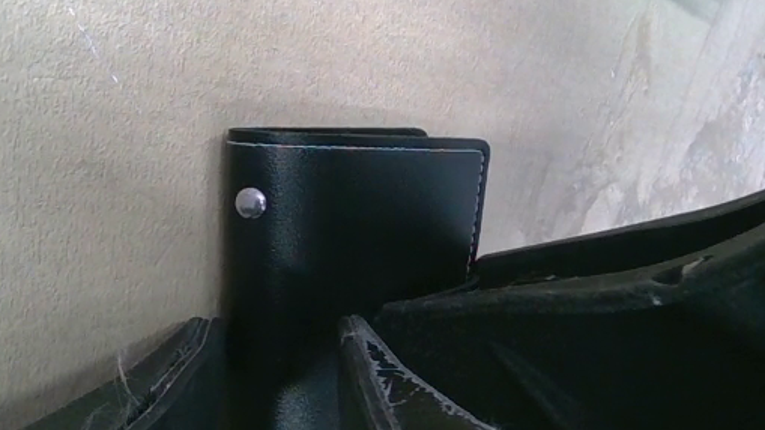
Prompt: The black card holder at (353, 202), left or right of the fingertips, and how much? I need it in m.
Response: right 0.018 m

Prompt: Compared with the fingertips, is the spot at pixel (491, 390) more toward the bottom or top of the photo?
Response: bottom

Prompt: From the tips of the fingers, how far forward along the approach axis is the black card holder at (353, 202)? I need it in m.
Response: 0.025 m

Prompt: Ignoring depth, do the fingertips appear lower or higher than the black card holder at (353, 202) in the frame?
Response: lower

